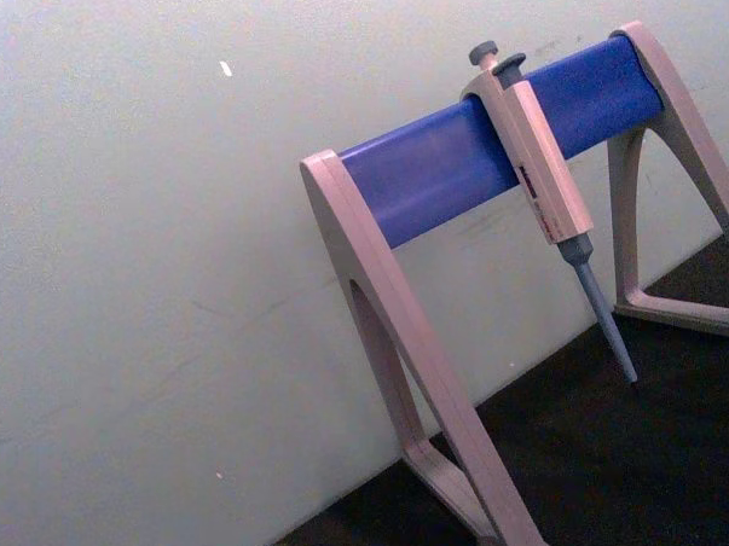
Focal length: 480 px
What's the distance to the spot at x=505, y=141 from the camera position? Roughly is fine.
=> The spot at x=505, y=141 has a depth from the camera of 29 centimetres.
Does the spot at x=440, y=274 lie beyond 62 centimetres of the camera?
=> no
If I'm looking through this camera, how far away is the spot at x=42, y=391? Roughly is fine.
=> Measured from the camera, the spot at x=42, y=391 is 37 centimetres away.
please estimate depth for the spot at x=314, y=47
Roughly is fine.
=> The spot at x=314, y=47 lies at roughly 40 centimetres from the camera.
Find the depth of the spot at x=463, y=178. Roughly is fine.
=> The estimated depth of the spot at x=463, y=178 from the camera is 30 centimetres.
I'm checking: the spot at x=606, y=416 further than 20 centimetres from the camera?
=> yes
